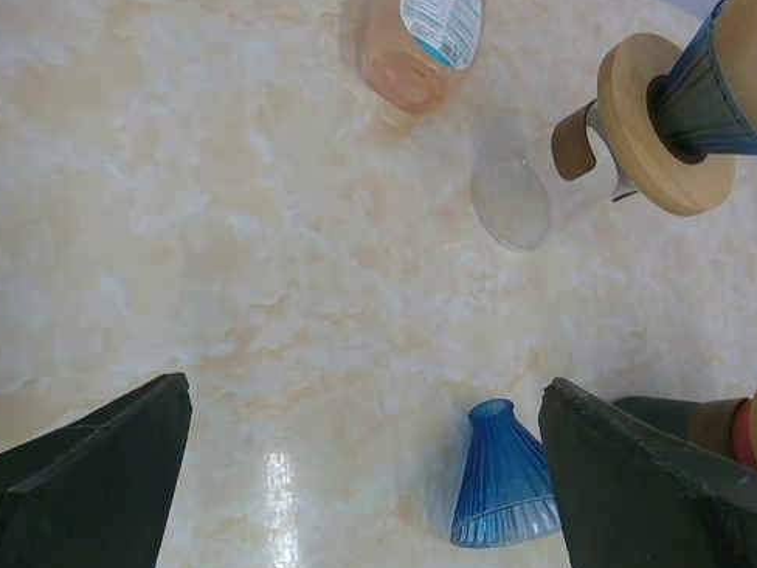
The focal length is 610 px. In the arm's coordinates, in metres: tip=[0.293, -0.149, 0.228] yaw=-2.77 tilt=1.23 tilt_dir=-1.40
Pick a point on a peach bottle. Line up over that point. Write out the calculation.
Peach bottle: pixel (427, 13)
Going straight down, the gripper lands at: (169, 455)
Error right in the image ≈ 0.132 m
Error up in the image ≈ 0.304 m
Image right, in the arm's axes = (cos(yaw), sin(yaw)) = (cos(-2.77), sin(-2.77)) = (-0.932, -0.363)
Image up, in the arm's axes = (-sin(yaw), cos(yaw)) = (0.363, -0.932)
Move = error right · image right + error up · image up = 0.132 · (-0.932, -0.363) + 0.304 · (0.363, -0.932) = (-0.013, -0.331) m
New position = tip + move = (0.293, -0.149) + (-0.013, -0.331) = (0.280, -0.480) m
Distance to move = √((-0.013)² + (-0.331)²) = 0.331 m
Already lined up (within 0.02 m)? 0.331 ≥ 0.02, so no
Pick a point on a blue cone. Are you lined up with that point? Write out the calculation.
Blue cone: pixel (506, 505)
Going straight down, the gripper lands at: (169, 455)
Error right in the image ≈ 0.184 m
Error up in the image ≈ -0.024 m
Image right, in the arm's axes = (cos(yaw), sin(yaw)) = (cos(-2.77), sin(-2.77)) = (-0.932, -0.363)
Image up, in the arm's axes = (-sin(yaw), cos(yaw)) = (0.363, -0.932)
Move = error right · image right + error up · image up = 0.184 · (-0.932, -0.363) + (-0.024) · (0.363, -0.932) = (-0.180, -0.044) m
New position = tip + move = (0.293, -0.149) + (-0.180, -0.044) = (0.113, -0.193) m
Distance to move = √((-0.180)² + (-0.044)²) = 0.185 m
Lined up (within 0.02 m)? 0.185 ≥ 0.02, so no
